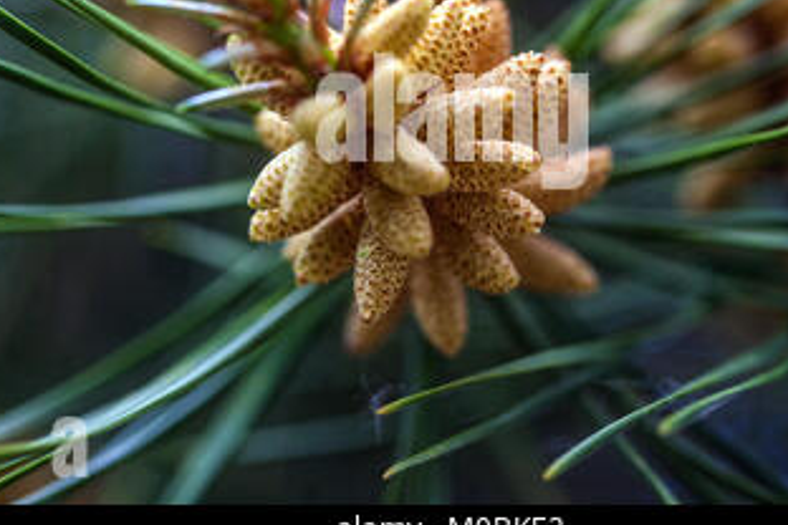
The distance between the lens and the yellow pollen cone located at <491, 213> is 12 centimeters.
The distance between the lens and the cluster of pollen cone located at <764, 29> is 17 centimeters.
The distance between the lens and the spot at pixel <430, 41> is 12 centimeters.
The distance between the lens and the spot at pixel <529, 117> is 12 centimeters.
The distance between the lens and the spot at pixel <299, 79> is 12 centimeters.
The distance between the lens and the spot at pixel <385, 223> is 12 centimeters.
